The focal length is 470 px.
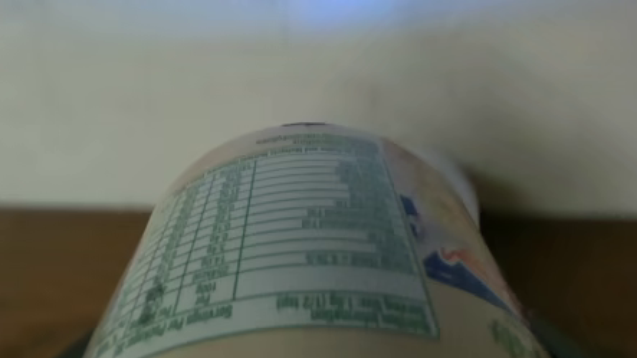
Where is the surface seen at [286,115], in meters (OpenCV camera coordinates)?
(-0.014, -0.027, 0.200)

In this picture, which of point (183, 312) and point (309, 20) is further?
point (309, 20)

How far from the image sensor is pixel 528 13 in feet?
0.485

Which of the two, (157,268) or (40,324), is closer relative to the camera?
(157,268)

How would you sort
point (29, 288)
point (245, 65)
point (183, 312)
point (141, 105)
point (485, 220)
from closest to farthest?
point (183, 312) < point (245, 65) < point (141, 105) < point (485, 220) < point (29, 288)

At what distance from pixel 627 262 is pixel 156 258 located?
0.735 ft

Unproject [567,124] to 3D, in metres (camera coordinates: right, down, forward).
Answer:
(0.094, -0.021, 0.179)

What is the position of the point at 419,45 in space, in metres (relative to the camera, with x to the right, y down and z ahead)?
(0.035, -0.047, 0.163)

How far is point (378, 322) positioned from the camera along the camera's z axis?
5.0cm

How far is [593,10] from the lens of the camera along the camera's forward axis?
0.472 feet

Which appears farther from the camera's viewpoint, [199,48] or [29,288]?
[29,288]

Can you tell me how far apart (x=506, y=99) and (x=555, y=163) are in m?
0.042

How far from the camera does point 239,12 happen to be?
6.46 inches

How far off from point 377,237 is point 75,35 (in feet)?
0.579

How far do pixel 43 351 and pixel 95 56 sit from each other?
0.521ft

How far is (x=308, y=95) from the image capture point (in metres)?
0.189

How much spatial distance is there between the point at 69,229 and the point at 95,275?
0.046m

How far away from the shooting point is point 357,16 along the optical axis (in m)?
0.159

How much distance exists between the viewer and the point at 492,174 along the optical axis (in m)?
0.208

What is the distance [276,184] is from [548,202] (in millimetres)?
182

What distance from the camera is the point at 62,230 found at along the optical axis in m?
0.292

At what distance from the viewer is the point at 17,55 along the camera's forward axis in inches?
7.81

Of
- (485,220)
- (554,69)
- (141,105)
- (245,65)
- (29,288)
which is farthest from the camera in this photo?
(29,288)
